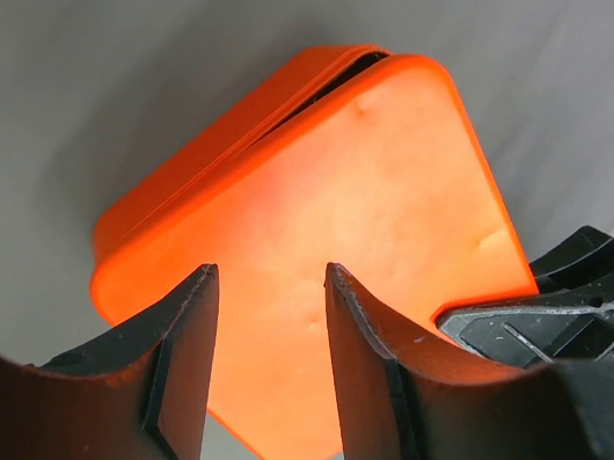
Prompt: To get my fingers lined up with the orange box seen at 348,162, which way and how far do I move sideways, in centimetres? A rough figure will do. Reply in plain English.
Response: The sideways correction needed to align the end effector with the orange box seen at 348,162 is 3 centimetres right.

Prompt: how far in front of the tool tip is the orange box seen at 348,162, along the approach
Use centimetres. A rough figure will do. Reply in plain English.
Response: Counting only the direction the gripper points, the orange box seen at 348,162 is ahead of the jaw tips by 6 centimetres.

